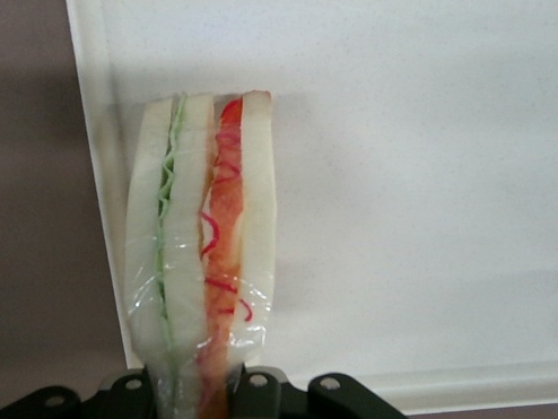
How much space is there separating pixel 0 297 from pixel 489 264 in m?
0.250

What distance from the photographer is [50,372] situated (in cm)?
23.0

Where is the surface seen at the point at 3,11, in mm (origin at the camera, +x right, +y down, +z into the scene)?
(-112, -80, 169)

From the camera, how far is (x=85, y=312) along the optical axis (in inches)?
8.66

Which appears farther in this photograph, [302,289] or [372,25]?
[302,289]

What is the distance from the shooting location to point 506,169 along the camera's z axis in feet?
0.709

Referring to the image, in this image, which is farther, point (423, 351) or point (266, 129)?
point (423, 351)

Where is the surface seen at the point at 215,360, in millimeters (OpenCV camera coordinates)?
(-18, 43, 126)

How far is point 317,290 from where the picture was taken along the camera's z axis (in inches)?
8.97

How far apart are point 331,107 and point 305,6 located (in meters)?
0.044

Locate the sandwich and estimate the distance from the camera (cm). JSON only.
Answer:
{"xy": [198, 247], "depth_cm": 14.0}

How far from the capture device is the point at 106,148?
7.52 inches

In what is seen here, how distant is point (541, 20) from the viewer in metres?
0.194

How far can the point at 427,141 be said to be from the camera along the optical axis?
8.14 inches

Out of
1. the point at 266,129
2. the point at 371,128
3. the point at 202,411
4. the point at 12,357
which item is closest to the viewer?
the point at 202,411

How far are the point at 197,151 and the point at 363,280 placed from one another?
11.6cm

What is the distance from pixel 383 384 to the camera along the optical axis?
251 millimetres

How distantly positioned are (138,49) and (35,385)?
0.608 ft
